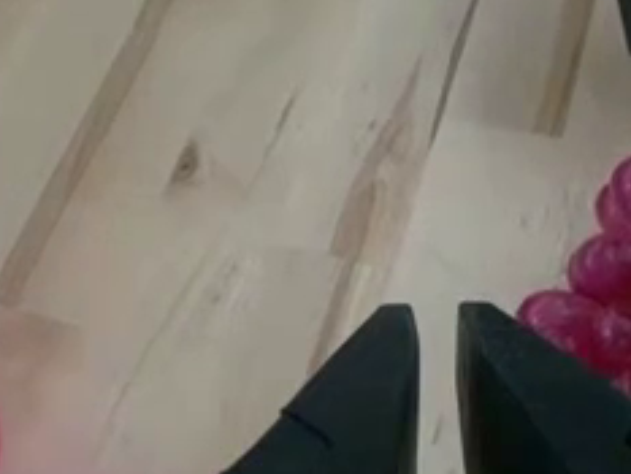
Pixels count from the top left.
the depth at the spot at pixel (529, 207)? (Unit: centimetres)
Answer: 29.4
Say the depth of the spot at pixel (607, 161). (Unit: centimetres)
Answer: 29.8
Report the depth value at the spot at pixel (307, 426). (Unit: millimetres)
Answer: 73
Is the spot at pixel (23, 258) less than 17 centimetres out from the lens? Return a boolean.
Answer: false
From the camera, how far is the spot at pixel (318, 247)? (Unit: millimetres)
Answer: 298
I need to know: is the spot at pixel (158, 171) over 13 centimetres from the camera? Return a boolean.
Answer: true
